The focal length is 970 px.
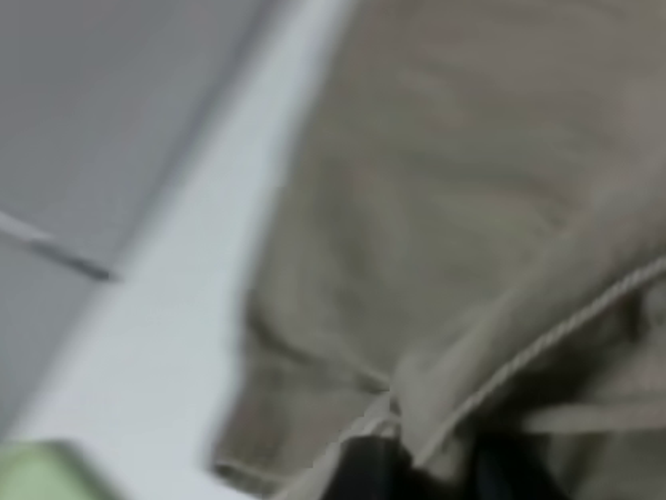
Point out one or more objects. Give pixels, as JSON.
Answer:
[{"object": "khaki jeans", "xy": [564, 168]}]

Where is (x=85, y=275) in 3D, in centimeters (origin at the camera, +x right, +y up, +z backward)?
(-11.6, -1.2, -46.6)

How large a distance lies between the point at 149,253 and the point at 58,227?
5.3cm

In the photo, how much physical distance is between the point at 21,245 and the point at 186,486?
0.128 metres

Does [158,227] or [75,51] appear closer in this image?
[75,51]

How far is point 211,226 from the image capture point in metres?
0.479

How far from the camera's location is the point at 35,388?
480 millimetres

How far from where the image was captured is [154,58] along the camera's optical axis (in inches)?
17.16

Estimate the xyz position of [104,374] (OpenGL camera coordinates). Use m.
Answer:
(-0.111, -0.061, -0.484)

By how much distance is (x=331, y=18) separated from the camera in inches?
18.72

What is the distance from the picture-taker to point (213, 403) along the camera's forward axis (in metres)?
0.434

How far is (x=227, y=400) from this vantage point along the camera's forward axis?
426mm

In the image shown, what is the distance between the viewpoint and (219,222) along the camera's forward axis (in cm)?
47.7

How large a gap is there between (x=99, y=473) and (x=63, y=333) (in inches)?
2.71

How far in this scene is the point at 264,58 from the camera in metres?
0.477

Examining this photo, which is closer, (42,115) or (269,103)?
(42,115)

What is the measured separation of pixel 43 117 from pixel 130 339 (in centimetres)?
12.2
